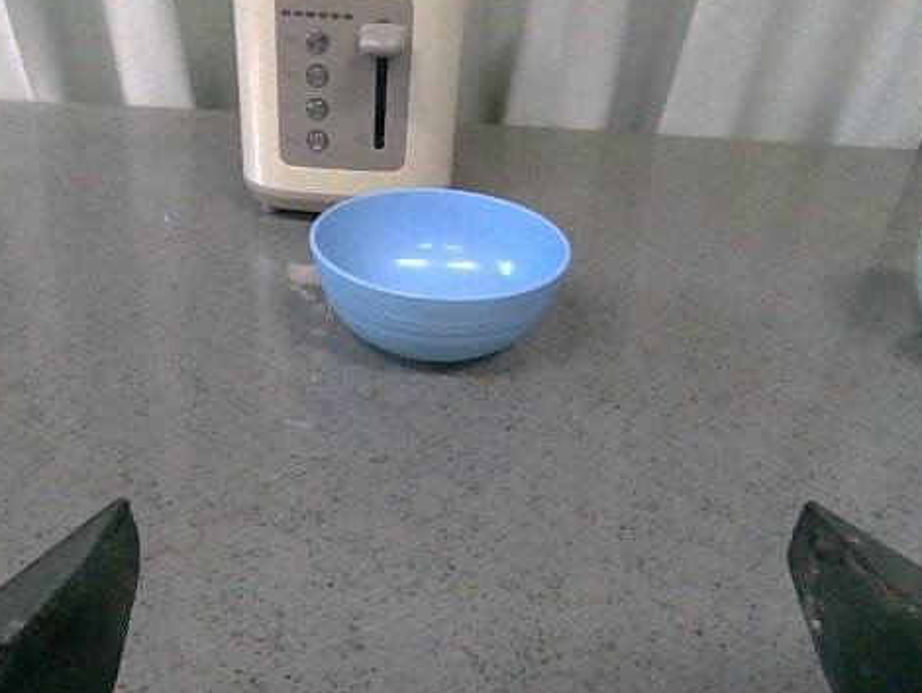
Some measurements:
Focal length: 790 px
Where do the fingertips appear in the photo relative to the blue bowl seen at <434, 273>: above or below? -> In the photo, the fingertips are below the blue bowl seen at <434, 273>.
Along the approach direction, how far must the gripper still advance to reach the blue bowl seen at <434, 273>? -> That'd be 35 cm.
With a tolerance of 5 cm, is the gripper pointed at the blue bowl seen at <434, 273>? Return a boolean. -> false
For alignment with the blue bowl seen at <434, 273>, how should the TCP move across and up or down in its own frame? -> Go 2 cm right and 12 cm down.
